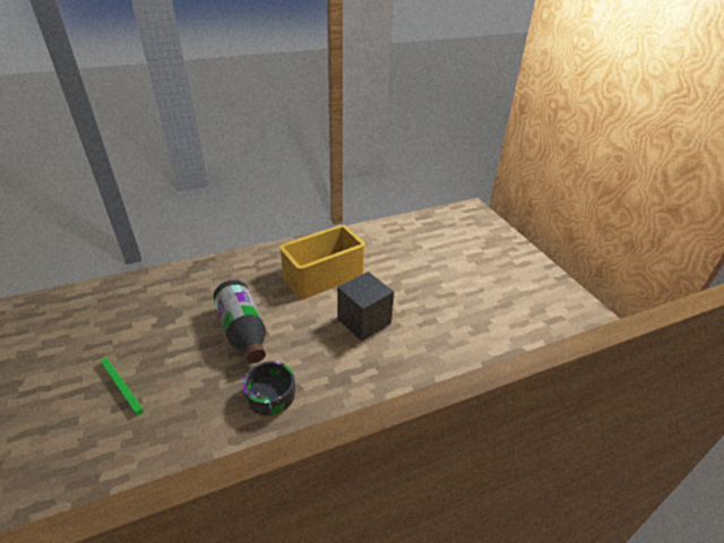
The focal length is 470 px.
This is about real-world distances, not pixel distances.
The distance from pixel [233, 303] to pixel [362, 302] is 21.1 cm.
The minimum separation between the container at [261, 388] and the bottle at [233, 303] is 1.8 cm.
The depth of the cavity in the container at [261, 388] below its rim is 2.8 cm.
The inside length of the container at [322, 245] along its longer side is 13.0 cm.
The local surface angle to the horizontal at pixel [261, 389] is 0°.
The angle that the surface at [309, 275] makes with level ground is 90°.
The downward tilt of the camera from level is 39°.
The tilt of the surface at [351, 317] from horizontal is 90°.
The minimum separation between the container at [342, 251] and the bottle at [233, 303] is 8.0 cm.
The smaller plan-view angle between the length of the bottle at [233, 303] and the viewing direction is 27°.
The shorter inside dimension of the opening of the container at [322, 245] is 6.9 cm.
